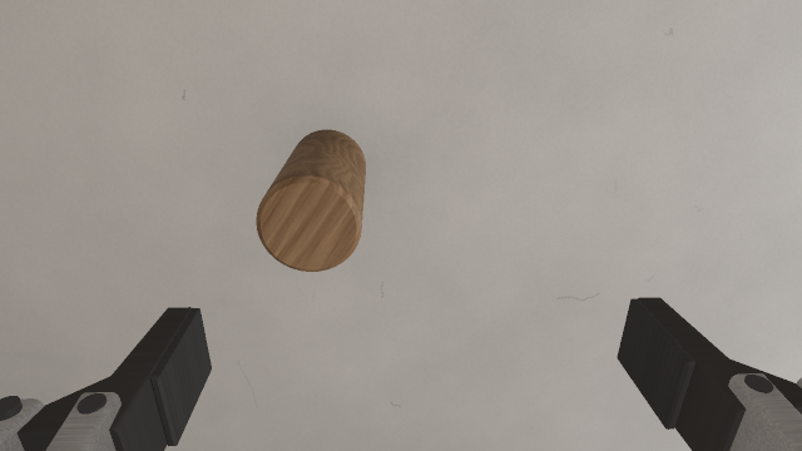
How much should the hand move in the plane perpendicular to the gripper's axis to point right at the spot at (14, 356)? left by 13.3 centimetres, then down by 2.9 centimetres
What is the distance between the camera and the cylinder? 9.6 centimetres
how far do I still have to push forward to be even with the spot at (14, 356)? 3.2 centimetres
